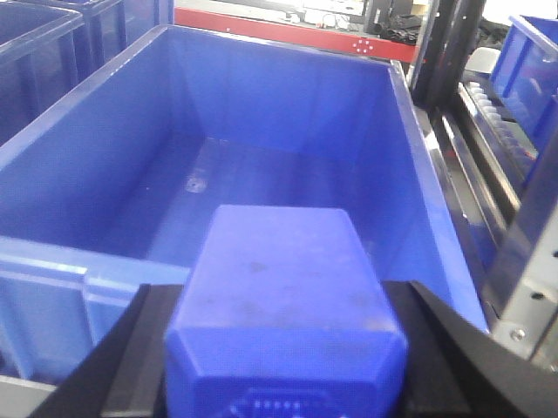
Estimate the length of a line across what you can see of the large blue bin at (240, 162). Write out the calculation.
Physical span ≈ 36.0 cm
Endpoints: (24, 129), (442, 194)
Span in the image = √((442 − 24)² + (194 − 129)²) = 423 px
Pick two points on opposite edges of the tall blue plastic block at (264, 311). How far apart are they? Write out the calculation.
Physical span ≈ 3.7 cm
Endpoints: (174, 311), (391, 311)
Span in the image = 391 − 174 = 217 px
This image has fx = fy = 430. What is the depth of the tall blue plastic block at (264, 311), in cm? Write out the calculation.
Distance = focal length × physical span / span in the image = 430 × 3.7 / 217 = 7.3 cm
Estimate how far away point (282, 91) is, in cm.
65.5
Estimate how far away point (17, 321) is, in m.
0.30
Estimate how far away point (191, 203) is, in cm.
57.0
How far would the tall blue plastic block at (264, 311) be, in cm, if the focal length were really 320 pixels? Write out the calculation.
Distance = focal length × physical span / span in the image = 320 × 3.7 / 217 = 5.5 cm
